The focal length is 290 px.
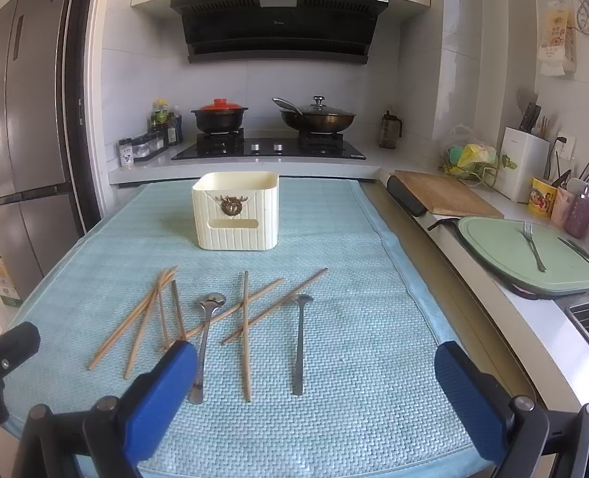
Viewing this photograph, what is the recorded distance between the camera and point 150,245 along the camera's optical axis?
57.8 centimetres

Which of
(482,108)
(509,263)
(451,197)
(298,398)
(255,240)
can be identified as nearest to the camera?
(298,398)

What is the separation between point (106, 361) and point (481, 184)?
1.160 meters

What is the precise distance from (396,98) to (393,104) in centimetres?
4.2

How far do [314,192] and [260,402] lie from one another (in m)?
0.677

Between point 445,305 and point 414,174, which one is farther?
point 414,174

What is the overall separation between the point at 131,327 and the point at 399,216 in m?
0.680

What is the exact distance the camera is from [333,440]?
0.774 feet

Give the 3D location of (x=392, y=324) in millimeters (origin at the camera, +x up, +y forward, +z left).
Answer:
(-125, 390, -142)

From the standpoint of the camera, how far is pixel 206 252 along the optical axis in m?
0.561

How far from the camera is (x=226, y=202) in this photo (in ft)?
1.685

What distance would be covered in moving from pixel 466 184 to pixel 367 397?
0.852 meters

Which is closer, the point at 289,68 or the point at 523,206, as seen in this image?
the point at 523,206

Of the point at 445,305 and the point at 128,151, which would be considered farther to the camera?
the point at 128,151

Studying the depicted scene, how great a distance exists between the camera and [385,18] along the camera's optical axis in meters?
1.153

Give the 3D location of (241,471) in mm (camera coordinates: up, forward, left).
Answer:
(-220, 205, 56)

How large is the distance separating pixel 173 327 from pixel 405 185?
0.683m

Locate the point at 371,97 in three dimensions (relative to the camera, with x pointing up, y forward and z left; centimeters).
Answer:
(76.5, 136.6, -39.6)

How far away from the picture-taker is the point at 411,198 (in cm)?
69.8

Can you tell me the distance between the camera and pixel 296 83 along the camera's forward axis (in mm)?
1344

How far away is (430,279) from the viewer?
1.611ft

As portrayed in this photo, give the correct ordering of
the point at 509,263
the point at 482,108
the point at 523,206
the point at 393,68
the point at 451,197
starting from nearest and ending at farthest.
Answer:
the point at 509,263 < the point at 451,197 < the point at 523,206 < the point at 482,108 < the point at 393,68

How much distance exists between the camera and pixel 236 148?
1167 mm
